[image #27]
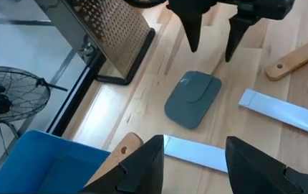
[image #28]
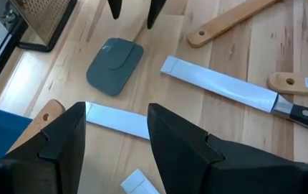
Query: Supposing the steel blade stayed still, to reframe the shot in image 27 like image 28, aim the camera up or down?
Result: Down.
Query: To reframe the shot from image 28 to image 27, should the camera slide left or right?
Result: Left.
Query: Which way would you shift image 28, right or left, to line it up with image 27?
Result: Right.
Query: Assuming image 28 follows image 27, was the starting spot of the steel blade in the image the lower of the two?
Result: Yes.
